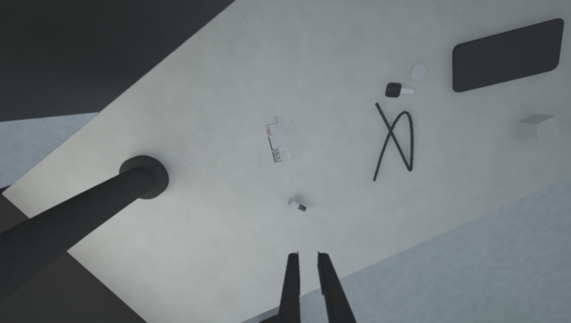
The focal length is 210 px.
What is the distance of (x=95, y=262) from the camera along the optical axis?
50.8 cm

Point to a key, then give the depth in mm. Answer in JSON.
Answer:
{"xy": [396, 90], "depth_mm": 360}

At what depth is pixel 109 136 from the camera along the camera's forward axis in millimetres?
408

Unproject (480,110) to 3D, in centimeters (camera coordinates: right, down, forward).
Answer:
(34.2, -9.0, 36.8)

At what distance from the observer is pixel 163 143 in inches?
16.09

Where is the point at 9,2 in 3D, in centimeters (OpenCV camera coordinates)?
(-41.8, -24.1, 31.9)

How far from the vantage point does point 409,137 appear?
388mm

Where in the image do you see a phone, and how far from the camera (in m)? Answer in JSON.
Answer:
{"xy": [507, 56], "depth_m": 0.334}

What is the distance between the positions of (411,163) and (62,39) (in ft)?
2.428

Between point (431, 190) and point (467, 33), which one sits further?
point (431, 190)

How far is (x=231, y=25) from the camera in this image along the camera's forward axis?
34.2 centimetres

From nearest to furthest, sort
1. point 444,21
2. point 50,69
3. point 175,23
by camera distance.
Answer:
point 444,21
point 50,69
point 175,23

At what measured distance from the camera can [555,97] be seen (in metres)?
0.358

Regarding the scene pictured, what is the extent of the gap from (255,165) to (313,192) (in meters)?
0.129

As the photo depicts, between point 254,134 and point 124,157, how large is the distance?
26.8 centimetres

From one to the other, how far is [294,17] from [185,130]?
0.901 ft

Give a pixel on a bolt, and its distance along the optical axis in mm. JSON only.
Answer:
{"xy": [296, 204], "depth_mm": 421}

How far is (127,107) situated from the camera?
0.389 metres

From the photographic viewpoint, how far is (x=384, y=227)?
0.449 m

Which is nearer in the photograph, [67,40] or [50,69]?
[67,40]
